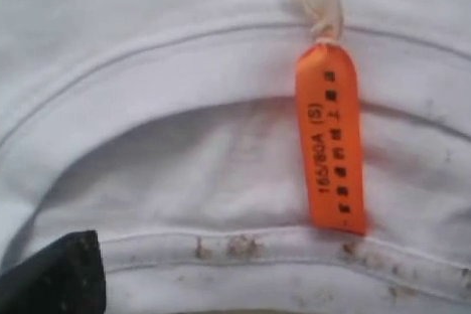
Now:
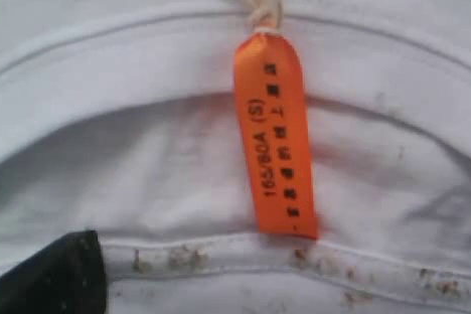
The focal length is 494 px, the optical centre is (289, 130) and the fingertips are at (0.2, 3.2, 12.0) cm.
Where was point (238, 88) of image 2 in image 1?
[299, 92]
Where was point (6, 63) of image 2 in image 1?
[91, 66]
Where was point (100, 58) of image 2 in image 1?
[174, 64]
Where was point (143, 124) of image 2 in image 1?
[211, 123]
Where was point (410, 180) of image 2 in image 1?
[455, 183]
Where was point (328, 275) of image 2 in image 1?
[374, 269]
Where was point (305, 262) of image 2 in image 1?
[353, 256]
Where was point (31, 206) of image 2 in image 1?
[108, 194]
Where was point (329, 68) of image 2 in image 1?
[383, 77]
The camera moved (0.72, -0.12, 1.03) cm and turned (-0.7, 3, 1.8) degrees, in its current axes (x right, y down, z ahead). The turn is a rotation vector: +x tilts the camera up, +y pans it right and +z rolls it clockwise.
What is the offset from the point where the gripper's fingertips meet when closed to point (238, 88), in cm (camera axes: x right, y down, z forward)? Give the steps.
Match in image 1: (299, 92)
Lens distortion: small
With the camera's turn undone = (299, 92) rotated by (0.7, -3, -1.8) degrees = (272, 86)
Disparity in x = 272 - 238 = 34 px
Pixels from centre = 272 - 289 = -17 px
Depth = (focal length * move right - pixels from centre * move ahead) / disparity = (494 * 0.72 - (-17) * 1.03) / 34 = (355.68 - (-17.51)) / 34 = 373.19 / 34 = 11.0 cm
Right of the camera = (x - centre x) * depth / focal length = (238 - 289) * 11.0 / 494 = -1.1 cm
Down from the camera = (y - centre y) * depth / focal length = (88 - 130) * 11.0 / 494 = -0.9 cm
Offset = (right, down, depth) - fingertips = (-1.1, -0.9, 11.0) - (0.2, 3.2, 12.0) = (-1.3, -4.1, -1.0) cm
Would closing now pinch that exact spot? no
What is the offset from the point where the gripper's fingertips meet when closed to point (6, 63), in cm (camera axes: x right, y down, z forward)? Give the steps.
Match in image 1: (91, 66)
Lens distortion: small
With the camera's turn undone = (91, 66) rotated by (0.7, -3, -1.8) degrees = (58, 65)
Disparity in x = 58 - 6 = 52 px
Pixels from centre = 58 - 289 = -231 px
Depth = (focal length * move right - pixels from centre * move ahead) / disparity = (494 * 0.72 - (-231) * 1.03) / 52 = (355.68 - (-237.93)) / 52 = 593.61 / 52 = 11.4 cm
Right of the camera = (x - centre x) * depth / focal length = (6 - 289) * 11.4 / 494 = -6.5 cm
Down from the camera = (y - centre y) * depth / focal length = (63 - 130) * 11.4 / 494 = -1.5 cm
Offset = (right, down, depth) - fingertips = (-6.5, -1.5, 11.4) - (0.2, 3.2, 12.0) = (-6.7, -4.7, -0.6) cm
Would closing now pinch that exact spot? no
